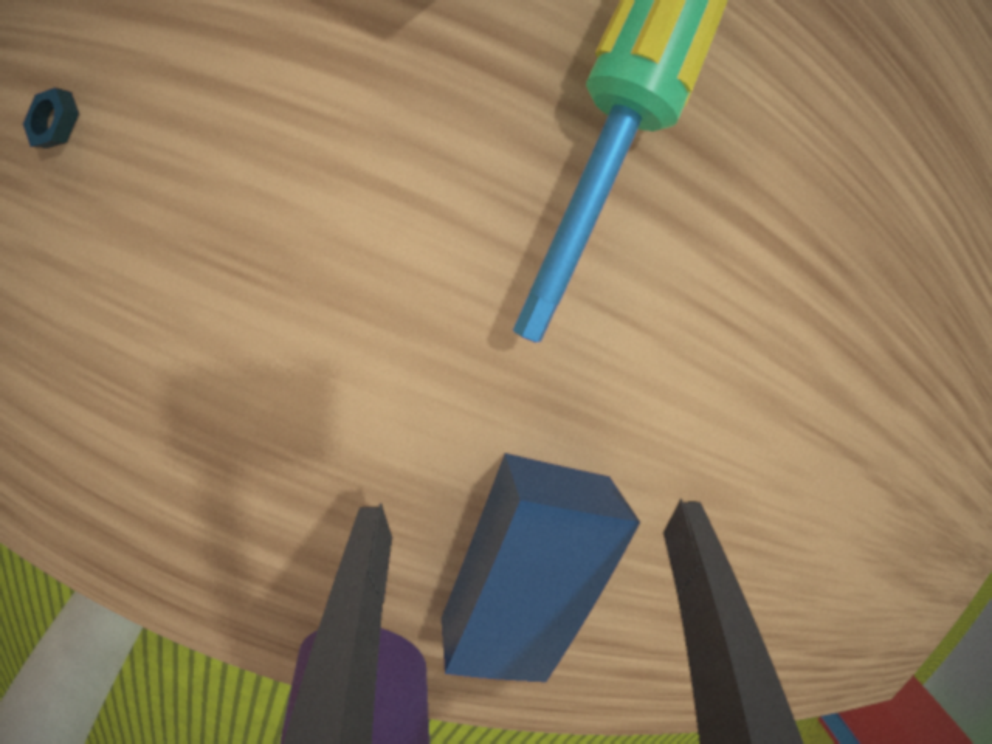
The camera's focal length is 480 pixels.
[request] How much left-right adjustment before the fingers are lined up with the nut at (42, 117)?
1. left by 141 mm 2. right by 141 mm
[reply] 1. left by 141 mm
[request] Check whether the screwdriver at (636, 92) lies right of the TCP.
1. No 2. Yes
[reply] 2. Yes
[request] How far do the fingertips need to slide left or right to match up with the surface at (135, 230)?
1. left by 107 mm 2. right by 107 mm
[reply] 1. left by 107 mm
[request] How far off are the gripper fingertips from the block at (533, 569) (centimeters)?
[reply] 1.6 cm
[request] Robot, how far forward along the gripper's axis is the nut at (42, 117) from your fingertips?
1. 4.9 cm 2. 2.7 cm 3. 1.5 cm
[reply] 1. 4.9 cm
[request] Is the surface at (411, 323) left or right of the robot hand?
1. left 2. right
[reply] 1. left
